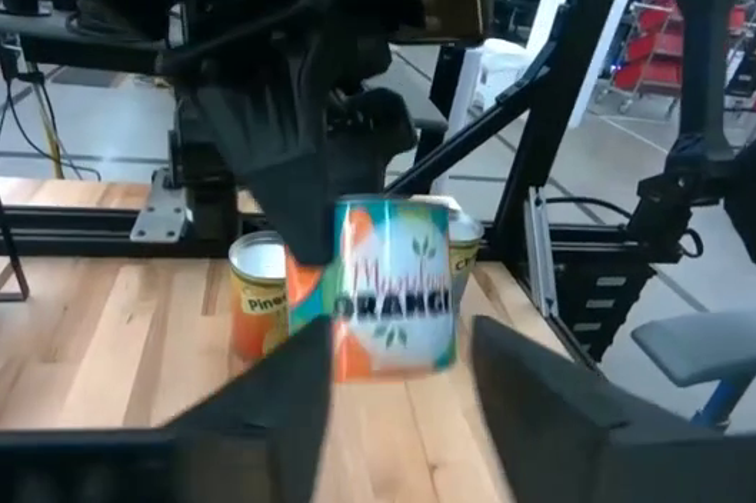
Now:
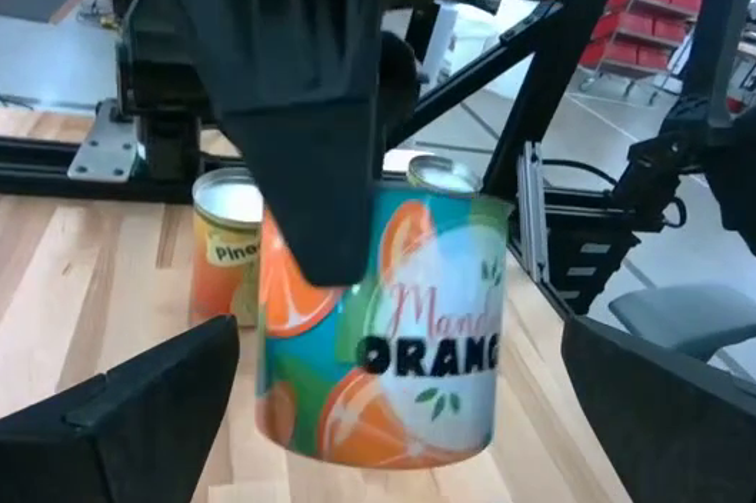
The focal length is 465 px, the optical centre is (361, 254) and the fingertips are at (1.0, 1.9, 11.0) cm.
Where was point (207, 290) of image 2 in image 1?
[243, 335]
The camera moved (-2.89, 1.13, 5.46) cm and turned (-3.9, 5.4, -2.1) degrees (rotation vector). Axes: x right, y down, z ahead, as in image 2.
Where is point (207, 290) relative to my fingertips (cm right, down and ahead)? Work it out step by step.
Same point in image 1: (243, 335)
Lens distortion: small
Without the rotation = (243, 335) rotated by (3.9, -5.4, 2.1) degrees = (194, 299)
Shift in x = 194 - 207 = -13 px
Pixels from centre = 194 - 361 = -167 px
Depth = (focal length * move right - pixels from centre * move ahead) / shift = (465 * (-2.89) - (-167) * 5.46) / (-13) = (-1343.85 - (-911.82)) / (-13) = -432.03 / (-13) = 33.2 cm
Right of the camera = (x - centre x) * depth / focal length = (207 - 361) * 33.2 / 465 = -11.0 cm
Down from the camera = (y - centre y) * depth / focal length = (290 - 254) * 33.2 / 465 = 2.6 cm
From the fingertips = (right, down, depth) - fingertips = (-11.0, 2.6, 33.2) - (1.0, 1.9, 11.0) = (-12.0, 0.7, 22.2) cm
Is that point where the fingertips would close? no
